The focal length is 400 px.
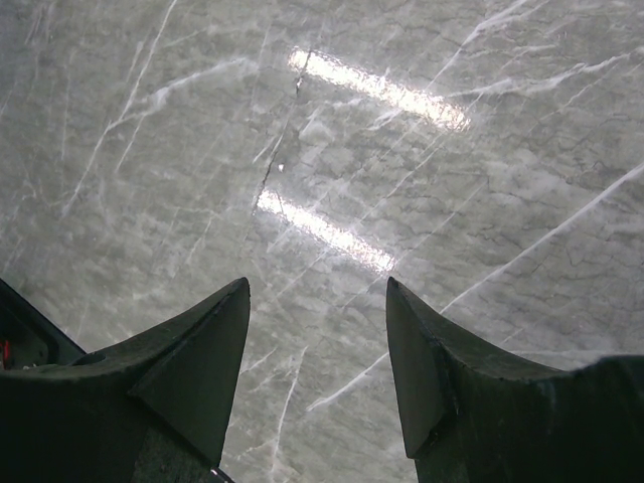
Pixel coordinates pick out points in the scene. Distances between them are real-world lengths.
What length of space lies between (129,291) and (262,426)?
0.543 ft

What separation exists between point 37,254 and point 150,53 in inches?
9.65

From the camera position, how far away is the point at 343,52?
0.790 feet

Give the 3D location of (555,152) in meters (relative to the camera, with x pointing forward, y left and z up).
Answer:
(0.201, -0.116, 0.045)

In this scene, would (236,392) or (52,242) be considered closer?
(236,392)

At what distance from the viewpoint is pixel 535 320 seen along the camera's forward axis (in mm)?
216

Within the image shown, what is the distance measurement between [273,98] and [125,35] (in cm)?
15.0

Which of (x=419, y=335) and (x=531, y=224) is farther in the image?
(x=531, y=224)

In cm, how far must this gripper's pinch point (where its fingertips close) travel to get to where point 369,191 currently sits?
11.1

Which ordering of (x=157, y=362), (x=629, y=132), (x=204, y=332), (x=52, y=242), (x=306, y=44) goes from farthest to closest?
1. (x=52, y=242)
2. (x=306, y=44)
3. (x=629, y=132)
4. (x=204, y=332)
5. (x=157, y=362)

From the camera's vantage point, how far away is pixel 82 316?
38.3 cm

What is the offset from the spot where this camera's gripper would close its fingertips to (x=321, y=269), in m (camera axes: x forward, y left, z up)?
(0.117, 0.000, -0.001)

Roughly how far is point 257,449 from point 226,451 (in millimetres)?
33

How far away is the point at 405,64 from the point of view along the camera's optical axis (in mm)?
227

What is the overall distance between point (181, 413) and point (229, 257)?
0.720 feet

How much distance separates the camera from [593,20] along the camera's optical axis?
0.188 meters

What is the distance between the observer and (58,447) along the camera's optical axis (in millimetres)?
52

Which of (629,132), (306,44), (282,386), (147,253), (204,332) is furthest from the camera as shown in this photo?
(147,253)

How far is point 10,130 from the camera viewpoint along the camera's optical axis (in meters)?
0.392

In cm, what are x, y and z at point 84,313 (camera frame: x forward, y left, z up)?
(38.1, 23.9, -7.2)

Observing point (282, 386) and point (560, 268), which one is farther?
point (282, 386)

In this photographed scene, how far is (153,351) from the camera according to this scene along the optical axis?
3.17 inches

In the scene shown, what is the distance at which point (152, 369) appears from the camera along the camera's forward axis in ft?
0.232

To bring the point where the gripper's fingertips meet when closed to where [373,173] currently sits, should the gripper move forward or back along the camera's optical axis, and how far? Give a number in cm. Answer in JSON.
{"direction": "forward", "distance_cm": 9.4}

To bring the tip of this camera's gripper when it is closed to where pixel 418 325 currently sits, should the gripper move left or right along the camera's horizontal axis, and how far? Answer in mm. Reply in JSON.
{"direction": "right", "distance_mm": 27}

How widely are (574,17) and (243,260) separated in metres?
0.243

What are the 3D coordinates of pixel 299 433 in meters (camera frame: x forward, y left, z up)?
(0.291, 0.023, -0.143)
